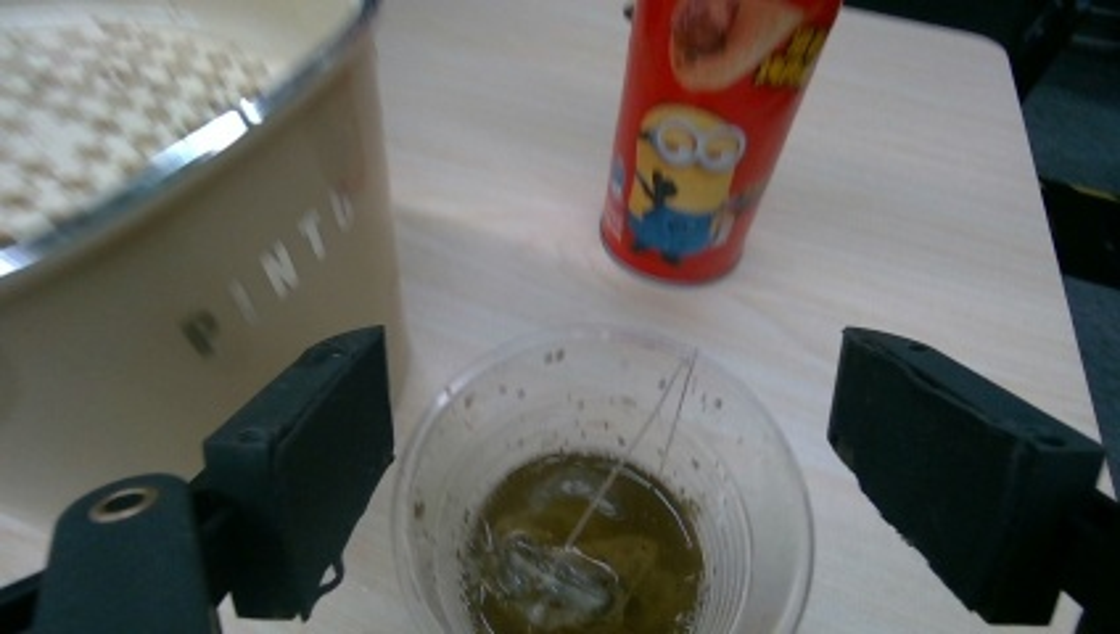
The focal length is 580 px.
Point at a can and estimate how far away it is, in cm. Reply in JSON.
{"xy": [725, 54], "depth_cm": 17.4}
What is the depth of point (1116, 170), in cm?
146.4
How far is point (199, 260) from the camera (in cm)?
11.0
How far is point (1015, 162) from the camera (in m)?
0.329
